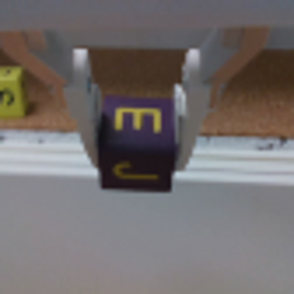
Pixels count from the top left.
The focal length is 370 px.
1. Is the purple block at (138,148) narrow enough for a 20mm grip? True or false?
false
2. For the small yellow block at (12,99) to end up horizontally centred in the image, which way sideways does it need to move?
right
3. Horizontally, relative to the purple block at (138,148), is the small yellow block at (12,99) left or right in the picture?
left
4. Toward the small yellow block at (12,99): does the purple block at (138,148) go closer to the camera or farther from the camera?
farther
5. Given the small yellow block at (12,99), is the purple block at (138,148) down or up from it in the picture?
down
